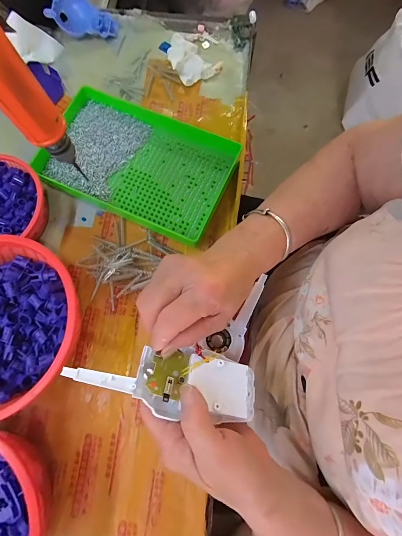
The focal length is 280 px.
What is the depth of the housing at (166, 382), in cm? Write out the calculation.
Opposite edges: (61, 375), (254, 386)
True span ≈ 16.9 cm
Apparent span = √((254 − 61)² + (386 − 375)²) = 193 px
Depth = focal length × true span ÷ apparent span = 280 × 16.9 ÷ 193 = 24.5 cm
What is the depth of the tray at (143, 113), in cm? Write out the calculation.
Opposite edges: (39, 151), (207, 221)
True span ≈ 24.8 cm
Apparent span = √((207 − 39)² + (221 − 151)²) = 182 px
Depth = focal length × true span ÷ apparent span = 280 × 24.8 ÷ 182 = 38.2 cm
